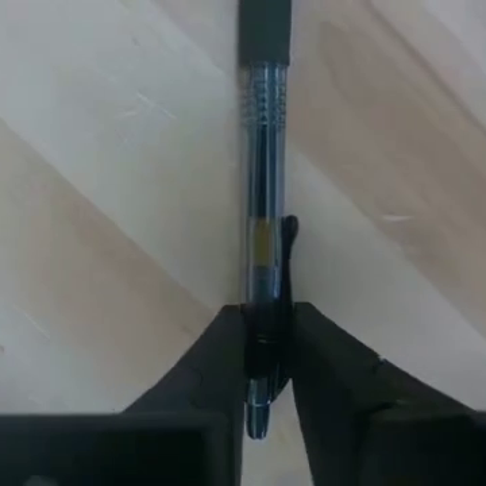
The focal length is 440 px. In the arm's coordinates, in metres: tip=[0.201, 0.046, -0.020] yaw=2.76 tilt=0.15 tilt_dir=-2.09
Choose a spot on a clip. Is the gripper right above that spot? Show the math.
Clip: at (289, 242)
Spot straight below the gripper: (267, 319)
Error right in the image ≈ 0.005 m
Error up in the image ≈ 0.020 m
Image right, in the arm's axes = (cos(yaw), sin(yaw)) = (cos(2.76), sin(2.76)) = (-0.928, 0.372)
Image up, in the arm's axes = (-sin(yaw), cos(yaw)) = (-0.372, -0.928)
Move = error right * image right + error up * image up = 0.005 * (-0.928, 0.372) + 0.020 * (-0.372, -0.928) = (-0.012, -0.017) m
New position = tip + move = (0.201, 0.046) + (-0.012, -0.017) = (0.189, 0.029) m
Distance to move = sqrt((-0.012)^2 + (-0.017)^2) = 0.021 m
Lined up (within 0.02 m)? 0.021 >= 0.02, so no
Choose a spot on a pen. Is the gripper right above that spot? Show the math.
Pen: at (261, 203)
Spot straight below the gripper: (267, 319)
Error right in the image ≈ -0.002 m
Error up in the image ≈ 0.029 m
Image right, in the arm's axes = (cos(yaw), sin(yaw)) = (cos(2.76), sin(2.76)) = (-0.928, 0.372)
Image up, in the arm's axes = (-sin(yaw), cos(yaw)) = (-0.372, -0.928)
Move = error right * image right + error up * image up = -0.002 * (-0.928, 0.372) + 0.029 * (-0.372, -0.928) = (-0.009, -0.028) m
New position = tip + move = (0.201, 0.046) + (-0.009, -0.028) = (0.192, 0.018) m
Distance to move = sqrt((-0.009)^2 + (-0.028)^2) = 0.029 m
Lined up (within 0.02 m)? 0.029 >= 0.02, so no
